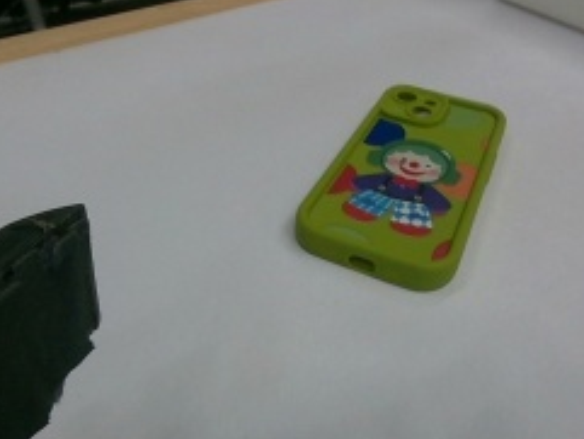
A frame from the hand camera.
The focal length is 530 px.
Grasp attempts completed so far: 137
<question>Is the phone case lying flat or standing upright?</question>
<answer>Lying flat</answer>
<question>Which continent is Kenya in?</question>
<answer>Africa</answer>
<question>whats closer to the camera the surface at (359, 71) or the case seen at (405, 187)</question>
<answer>the case seen at (405, 187)</answer>
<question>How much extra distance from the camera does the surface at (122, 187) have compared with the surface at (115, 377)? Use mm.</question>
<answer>80 millimeters</answer>
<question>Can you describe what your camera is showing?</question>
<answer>A green phone case decorated with a cartoon clown lies on a white surface, with a dark, rough-edged object poking in at the left.</answer>
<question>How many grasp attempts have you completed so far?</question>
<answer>I have completed 137 grasp attempts so far.</answer>
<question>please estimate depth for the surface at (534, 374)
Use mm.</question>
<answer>194 millimeters</answer>
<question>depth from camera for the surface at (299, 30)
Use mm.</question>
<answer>426 millimeters</answer>
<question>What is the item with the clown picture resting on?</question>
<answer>A white surface</answer>
